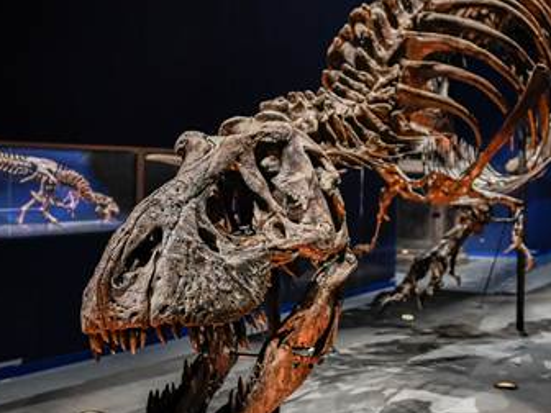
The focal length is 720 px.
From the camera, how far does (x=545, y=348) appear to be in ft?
18.9

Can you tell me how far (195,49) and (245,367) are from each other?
2834 mm

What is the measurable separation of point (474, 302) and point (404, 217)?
444cm

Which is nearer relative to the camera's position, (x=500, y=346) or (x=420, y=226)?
(x=500, y=346)

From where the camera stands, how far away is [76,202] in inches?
217

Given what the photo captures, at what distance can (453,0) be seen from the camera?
4.68m

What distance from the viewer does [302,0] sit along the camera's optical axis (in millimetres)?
7537

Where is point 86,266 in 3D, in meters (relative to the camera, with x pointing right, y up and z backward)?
(-1.46, -0.46, -5.71)

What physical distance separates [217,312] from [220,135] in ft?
3.64

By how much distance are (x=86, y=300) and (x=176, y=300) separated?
30 centimetres

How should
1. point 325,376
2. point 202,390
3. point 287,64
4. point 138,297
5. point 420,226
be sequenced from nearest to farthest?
point 138,297 < point 202,390 < point 325,376 < point 287,64 < point 420,226

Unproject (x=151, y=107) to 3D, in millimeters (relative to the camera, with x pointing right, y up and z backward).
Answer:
(-1020, 824, -6022)

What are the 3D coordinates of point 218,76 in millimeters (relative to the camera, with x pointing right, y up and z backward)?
(-514, 1195, -6605)

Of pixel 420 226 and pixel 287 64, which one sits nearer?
pixel 287 64

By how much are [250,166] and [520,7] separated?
131 inches

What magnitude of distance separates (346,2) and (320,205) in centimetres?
575

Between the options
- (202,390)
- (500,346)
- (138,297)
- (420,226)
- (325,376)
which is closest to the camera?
(138,297)

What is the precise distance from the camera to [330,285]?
9.95 ft

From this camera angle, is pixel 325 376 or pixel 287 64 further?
pixel 287 64

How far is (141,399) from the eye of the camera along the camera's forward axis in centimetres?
451

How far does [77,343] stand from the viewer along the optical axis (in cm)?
570

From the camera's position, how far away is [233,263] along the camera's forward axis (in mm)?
2555

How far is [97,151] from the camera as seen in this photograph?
5.59 m
